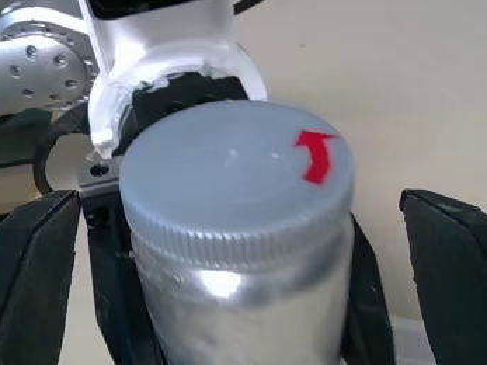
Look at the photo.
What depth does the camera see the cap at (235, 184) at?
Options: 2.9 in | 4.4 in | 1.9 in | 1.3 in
4.4 in
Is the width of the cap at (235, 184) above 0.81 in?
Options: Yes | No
Yes
